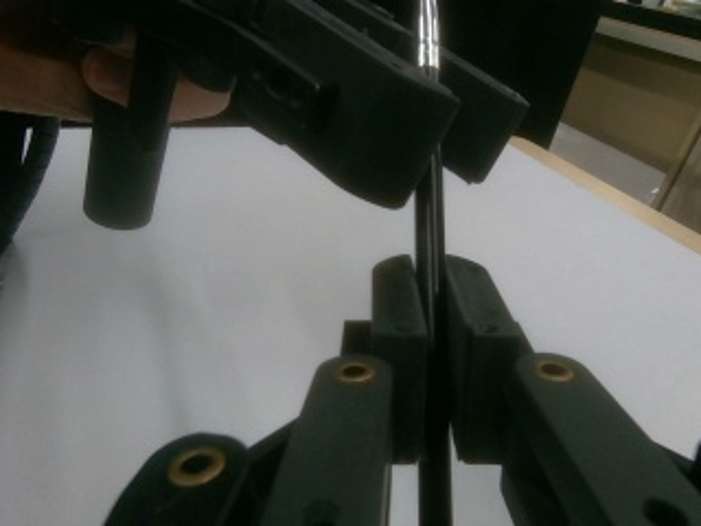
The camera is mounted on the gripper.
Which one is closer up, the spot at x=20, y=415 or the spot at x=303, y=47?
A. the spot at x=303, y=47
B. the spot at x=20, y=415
A
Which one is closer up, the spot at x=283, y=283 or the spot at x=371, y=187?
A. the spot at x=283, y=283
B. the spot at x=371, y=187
B
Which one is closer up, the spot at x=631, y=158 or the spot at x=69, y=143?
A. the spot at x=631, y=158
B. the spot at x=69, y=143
B
